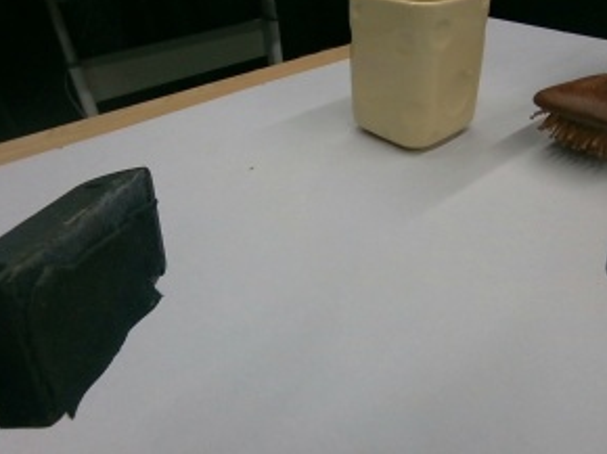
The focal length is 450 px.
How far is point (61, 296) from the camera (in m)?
0.061
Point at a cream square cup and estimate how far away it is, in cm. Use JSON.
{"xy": [417, 15], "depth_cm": 28.8}
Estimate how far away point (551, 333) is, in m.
0.208
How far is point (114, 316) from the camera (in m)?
0.073
